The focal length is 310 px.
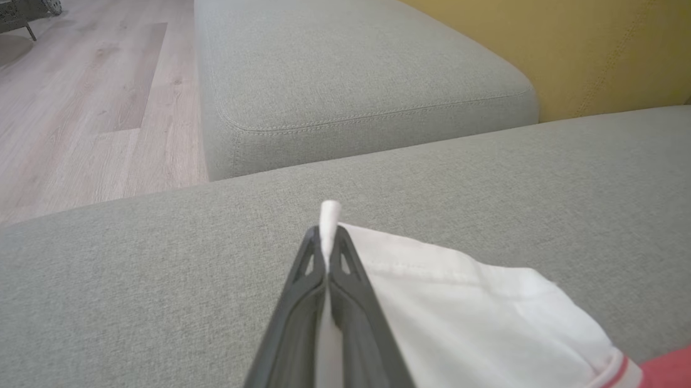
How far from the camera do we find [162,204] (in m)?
0.242

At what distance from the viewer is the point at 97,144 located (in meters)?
0.860

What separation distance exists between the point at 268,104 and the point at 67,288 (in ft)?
0.988

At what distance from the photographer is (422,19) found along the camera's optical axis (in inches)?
26.85

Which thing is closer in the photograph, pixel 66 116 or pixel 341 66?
pixel 341 66

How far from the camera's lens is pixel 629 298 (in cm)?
19.0

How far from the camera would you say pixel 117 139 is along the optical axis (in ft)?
2.879

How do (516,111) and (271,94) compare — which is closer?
(271,94)

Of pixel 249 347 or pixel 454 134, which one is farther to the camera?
pixel 454 134

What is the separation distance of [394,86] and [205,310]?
1.293 feet

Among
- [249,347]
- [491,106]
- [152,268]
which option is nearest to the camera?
[249,347]

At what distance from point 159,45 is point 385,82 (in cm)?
148.2

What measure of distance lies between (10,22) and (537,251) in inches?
101.70

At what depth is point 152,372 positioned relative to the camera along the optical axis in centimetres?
15.0

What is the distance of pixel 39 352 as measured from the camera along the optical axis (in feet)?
0.507

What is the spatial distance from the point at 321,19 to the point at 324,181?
0.493 metres

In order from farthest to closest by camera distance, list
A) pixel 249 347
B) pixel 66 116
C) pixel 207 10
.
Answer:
pixel 66 116 > pixel 207 10 > pixel 249 347

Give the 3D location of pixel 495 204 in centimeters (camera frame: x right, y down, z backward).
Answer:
(11.7, 0.8, -24.5)

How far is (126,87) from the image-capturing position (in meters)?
1.104

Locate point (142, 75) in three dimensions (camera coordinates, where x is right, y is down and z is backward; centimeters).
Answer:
(-84.4, -49.6, -118.4)

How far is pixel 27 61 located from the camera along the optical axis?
125.9 centimetres

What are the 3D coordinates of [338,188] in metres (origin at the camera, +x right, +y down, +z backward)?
(-0.006, -0.005, -0.256)

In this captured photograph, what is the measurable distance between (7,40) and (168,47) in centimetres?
103.6
